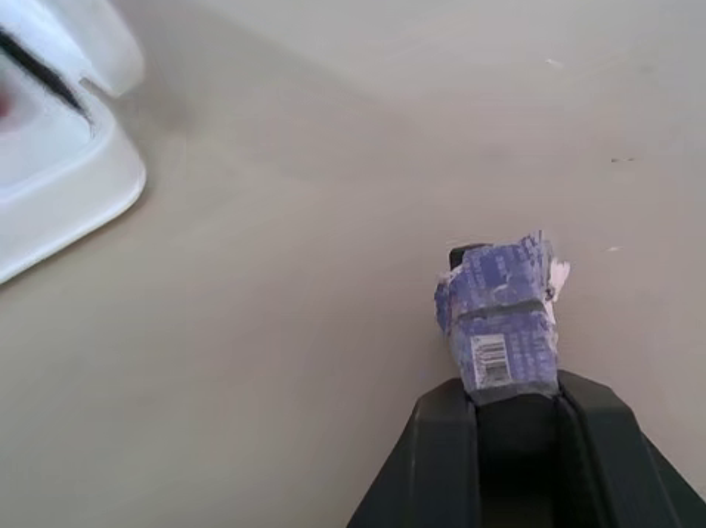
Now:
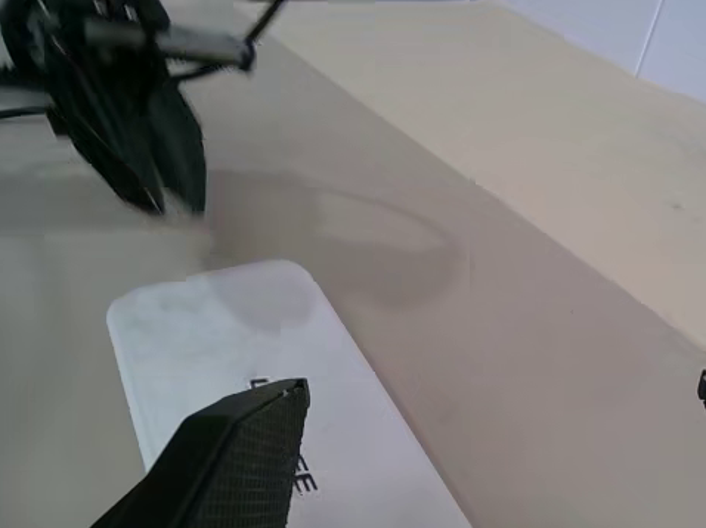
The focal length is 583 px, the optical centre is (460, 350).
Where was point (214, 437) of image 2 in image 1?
on the gripper
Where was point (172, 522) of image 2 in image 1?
on the gripper
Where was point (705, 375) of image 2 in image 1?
on the gripper
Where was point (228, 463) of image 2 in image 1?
on the gripper
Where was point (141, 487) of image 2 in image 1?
on the gripper
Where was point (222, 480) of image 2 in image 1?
on the gripper
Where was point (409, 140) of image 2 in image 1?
out of view
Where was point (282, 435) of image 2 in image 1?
on the gripper
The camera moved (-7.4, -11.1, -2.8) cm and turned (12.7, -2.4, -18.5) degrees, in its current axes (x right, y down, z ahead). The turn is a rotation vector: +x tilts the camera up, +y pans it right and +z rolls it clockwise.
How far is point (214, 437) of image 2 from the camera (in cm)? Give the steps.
In image 1: it moves with the camera, so can't triangulate
Estimated depth ≈ 7.2 cm
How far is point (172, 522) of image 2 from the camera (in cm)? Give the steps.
In image 1: it moves with the camera, so can't triangulate
Estimated depth ≈ 5.9 cm
